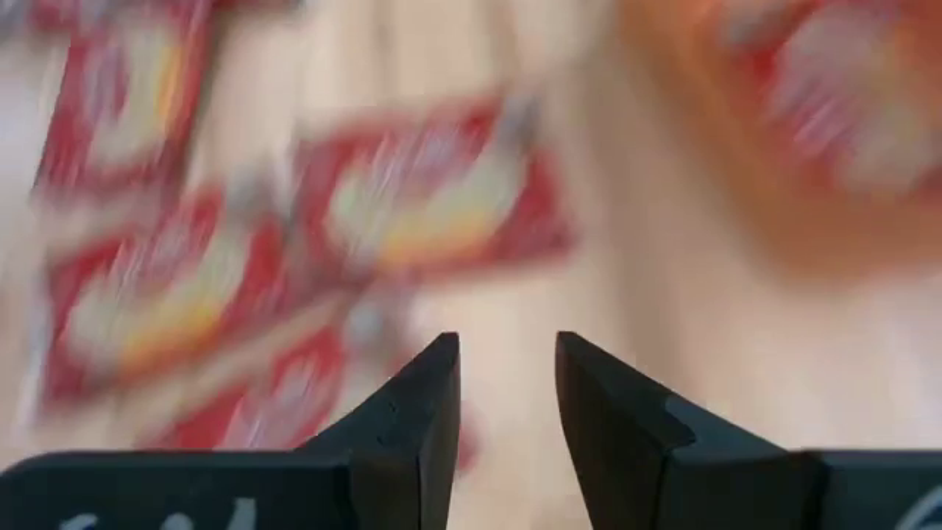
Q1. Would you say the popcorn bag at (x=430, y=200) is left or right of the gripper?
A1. Compared with the jaws, the popcorn bag at (x=430, y=200) is off to the left.

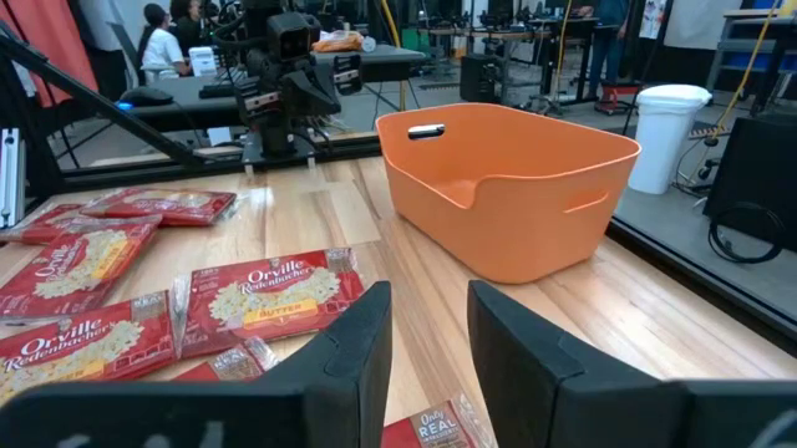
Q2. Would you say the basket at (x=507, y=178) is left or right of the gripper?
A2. Compared with the jaws, the basket at (x=507, y=178) is off to the right.

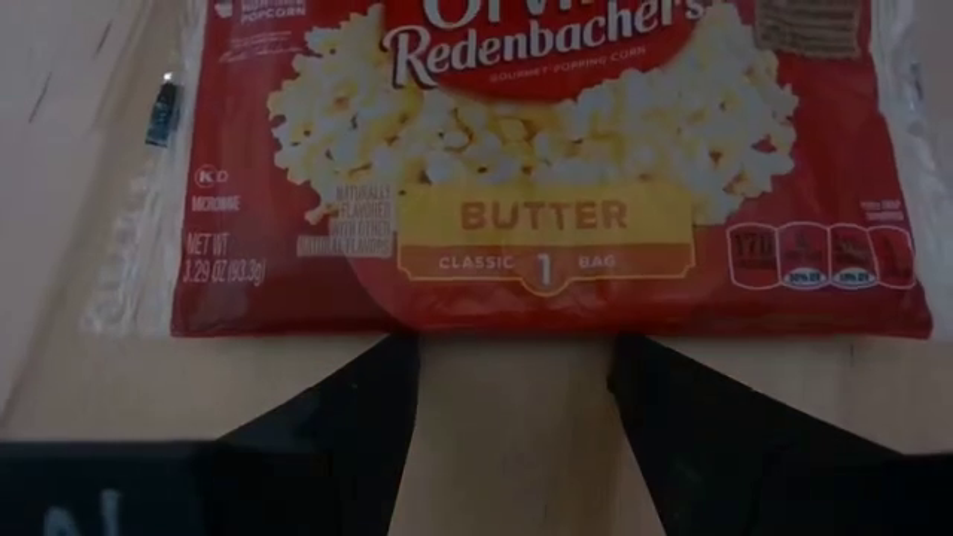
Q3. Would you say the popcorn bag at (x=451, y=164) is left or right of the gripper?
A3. Compared with the jaws, the popcorn bag at (x=451, y=164) is off to the left.

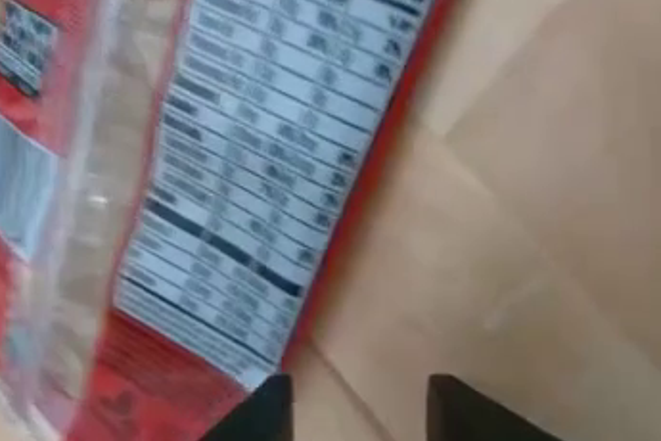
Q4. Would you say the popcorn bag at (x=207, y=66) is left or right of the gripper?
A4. Compared with the jaws, the popcorn bag at (x=207, y=66) is off to the left.

